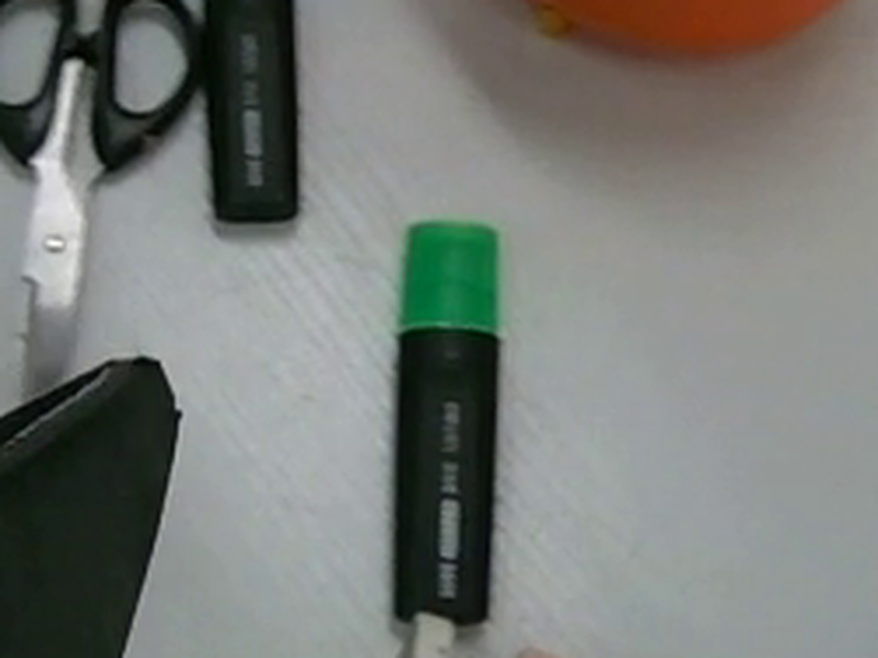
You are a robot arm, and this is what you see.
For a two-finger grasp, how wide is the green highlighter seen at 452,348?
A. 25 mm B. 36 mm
A
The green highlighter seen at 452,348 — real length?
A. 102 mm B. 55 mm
A
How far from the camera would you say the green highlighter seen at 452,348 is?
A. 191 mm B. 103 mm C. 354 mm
C
